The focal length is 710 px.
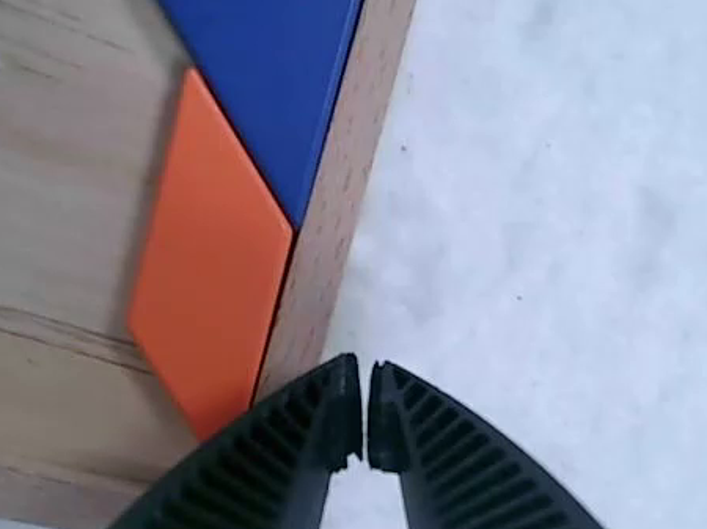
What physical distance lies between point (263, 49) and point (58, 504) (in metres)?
0.094

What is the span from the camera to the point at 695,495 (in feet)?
0.466

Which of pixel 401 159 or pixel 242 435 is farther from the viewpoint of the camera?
pixel 401 159

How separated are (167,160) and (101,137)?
0.046 ft

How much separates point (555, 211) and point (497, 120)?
22 mm

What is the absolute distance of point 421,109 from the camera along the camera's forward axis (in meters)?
0.144

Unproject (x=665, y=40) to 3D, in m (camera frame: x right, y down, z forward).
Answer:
(0.065, -0.046, 0.147)

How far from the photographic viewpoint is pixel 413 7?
13.8cm

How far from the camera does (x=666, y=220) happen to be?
0.476 feet

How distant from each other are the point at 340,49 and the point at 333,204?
1.15 inches

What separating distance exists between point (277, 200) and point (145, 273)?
28 millimetres

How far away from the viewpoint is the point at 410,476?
104 millimetres

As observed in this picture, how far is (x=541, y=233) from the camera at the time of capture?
0.471ft

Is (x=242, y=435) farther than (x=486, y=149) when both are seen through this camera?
No

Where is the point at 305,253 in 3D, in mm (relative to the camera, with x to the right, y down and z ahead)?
(-9, -2, 135)

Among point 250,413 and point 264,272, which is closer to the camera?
point 250,413

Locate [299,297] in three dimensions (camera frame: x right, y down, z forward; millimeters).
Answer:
(-10, 6, 135)

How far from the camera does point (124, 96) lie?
141mm

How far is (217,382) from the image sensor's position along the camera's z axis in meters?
0.135

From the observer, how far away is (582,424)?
0.142 m

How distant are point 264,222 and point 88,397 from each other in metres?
0.047
